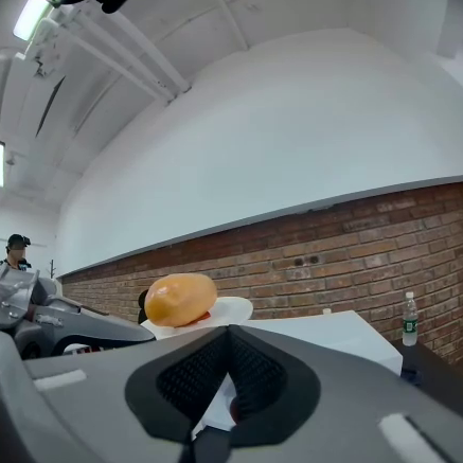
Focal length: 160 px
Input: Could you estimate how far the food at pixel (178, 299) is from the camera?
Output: Its depth is about 170 millimetres.
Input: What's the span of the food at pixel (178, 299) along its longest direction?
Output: close to 85 millimetres
